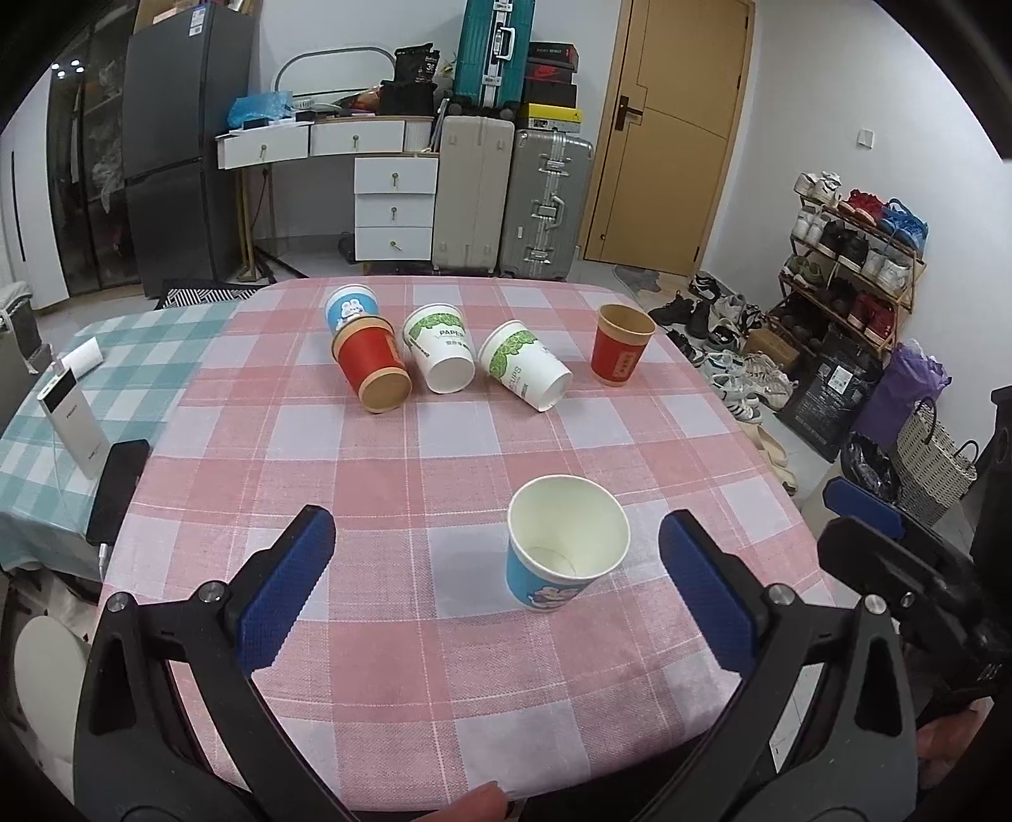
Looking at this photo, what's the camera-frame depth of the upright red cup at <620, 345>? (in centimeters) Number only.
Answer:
42.8
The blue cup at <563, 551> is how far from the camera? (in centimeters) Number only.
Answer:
28.3
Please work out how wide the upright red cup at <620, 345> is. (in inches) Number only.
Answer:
2.4
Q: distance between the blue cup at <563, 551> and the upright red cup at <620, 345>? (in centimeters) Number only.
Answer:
24.7
